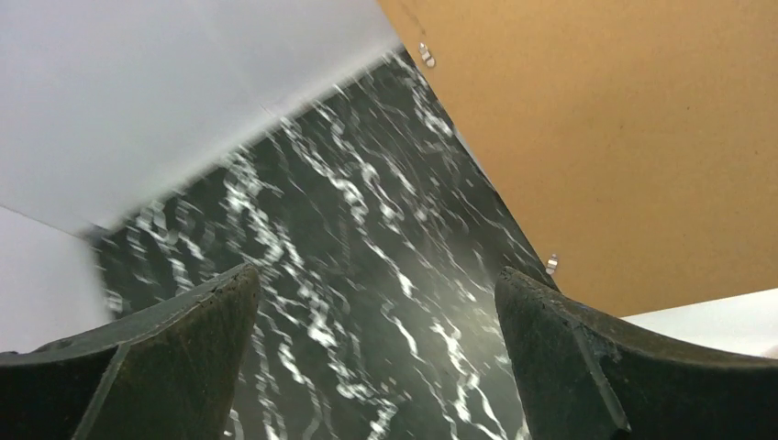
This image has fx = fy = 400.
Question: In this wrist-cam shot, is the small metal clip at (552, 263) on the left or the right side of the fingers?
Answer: right

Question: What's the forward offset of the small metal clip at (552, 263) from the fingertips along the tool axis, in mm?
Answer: 128 mm

